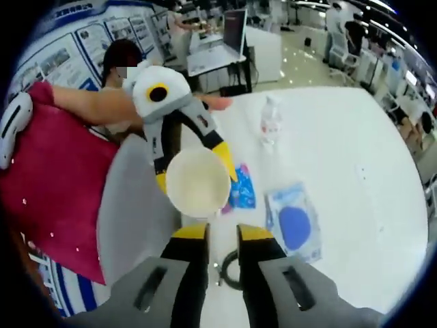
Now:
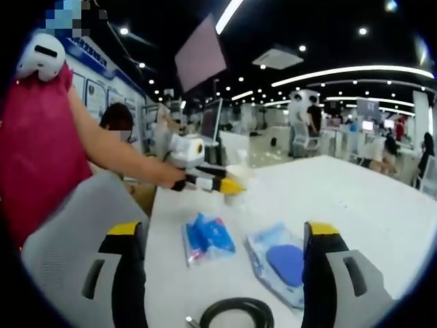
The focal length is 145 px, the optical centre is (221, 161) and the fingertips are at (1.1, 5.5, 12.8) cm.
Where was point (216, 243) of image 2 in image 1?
[240, 198]
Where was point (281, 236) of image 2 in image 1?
[297, 198]
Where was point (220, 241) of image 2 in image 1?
[243, 193]
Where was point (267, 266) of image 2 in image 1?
[277, 224]
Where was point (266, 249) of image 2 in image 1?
[281, 208]
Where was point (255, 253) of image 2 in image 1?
[271, 212]
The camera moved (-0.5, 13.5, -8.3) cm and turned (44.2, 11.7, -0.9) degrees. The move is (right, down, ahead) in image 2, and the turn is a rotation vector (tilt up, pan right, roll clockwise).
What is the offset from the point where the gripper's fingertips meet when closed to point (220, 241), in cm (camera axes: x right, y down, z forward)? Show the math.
Match in image 1: (243, 193)
Lens distortion: large, but it has little effect on this depth
Corrected for the turn = (243, 193) rotated by (-44.2, -11.7, 0.9) degrees = (214, 380)
Parallax in y = 380 - 241 = 139 px
Pixels from centre = 380 - 161 = 219 px
Depth = (focal length · move down - pixels from centre · move ahead) / parallax = (145 · 13.5 - 219 · (-8.3)) / 139 = (1957.5 - (-1817.7)) / 139 = 3775.2 / 139 = 27.2 cm
Right of the camera ≈ -0.2 cm
Down from the camera ≈ 16.8 cm
Offset = (right, down, depth) - fingertips = (-0.2, 16.8, 27.2) - (1.1, 5.5, 12.8) = (-1.3, 11.3, 14.4) cm
Would the fingertips close on that exact spot? no
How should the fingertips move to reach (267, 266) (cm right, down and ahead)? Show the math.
Match in image 1: (277, 224)
Lens distortion: large, but it has little effect on this depth
Corrected for the turn = (277, 224) rotated by (-44.2, -11.7, 0.9) degrees = (288, 484)
Parallax in y = 484 - 266 = 218 px
Pixels from centre = 484 - 161 = 323 px
Depth = (focal length · move down - pixels from centre · move ahead) / parallax = (145 · 13.5 - 323 · (-8.3)) / 218 = (1957.5 - (-2680.9)) / 218 = 4638.4 / 218 = 21.3 cm
Right of the camera ≈ 8.7 cm
Down from the camera ≈ 19.9 cm
Offset = (right, down, depth) - fingertips = (8.7, 19.9, 21.3) - (1.1, 5.5, 12.8) = (7.6, 14.4, 8.5) cm
Would the fingertips close on that exact spot? no
